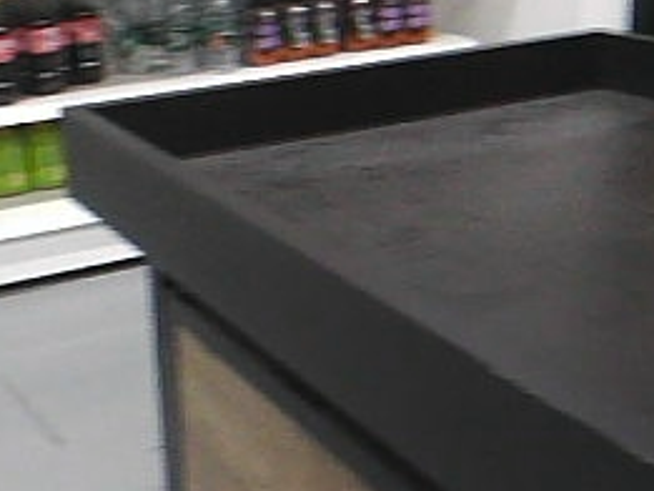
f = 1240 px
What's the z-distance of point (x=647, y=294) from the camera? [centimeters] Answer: 94.2
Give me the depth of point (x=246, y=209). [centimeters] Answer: 94.8
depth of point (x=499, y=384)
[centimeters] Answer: 65.6
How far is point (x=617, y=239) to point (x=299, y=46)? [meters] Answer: 2.324
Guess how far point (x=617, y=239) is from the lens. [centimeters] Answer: 106.7
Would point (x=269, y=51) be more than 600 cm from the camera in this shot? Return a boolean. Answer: false
